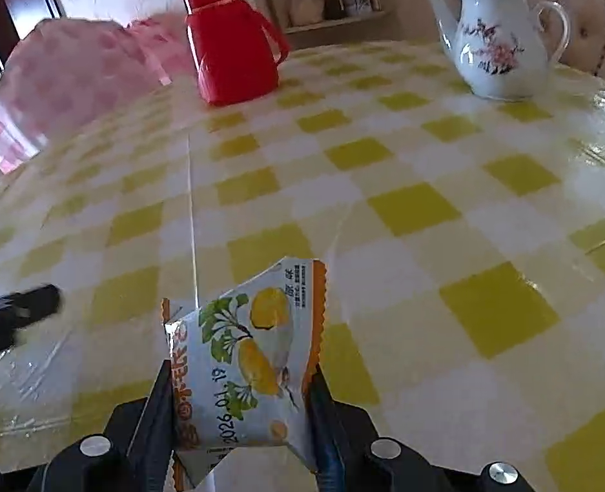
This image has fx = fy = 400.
Find the depth of pixel (456, 393). 17.1 centimetres
Give me the depth of pixel (184, 472). 9.3 centimetres
Estimate the distance between the camera and pixel (237, 41). 57.8 centimetres
What's the depth of pixel (333, 372) in this frame? 19.5 centimetres
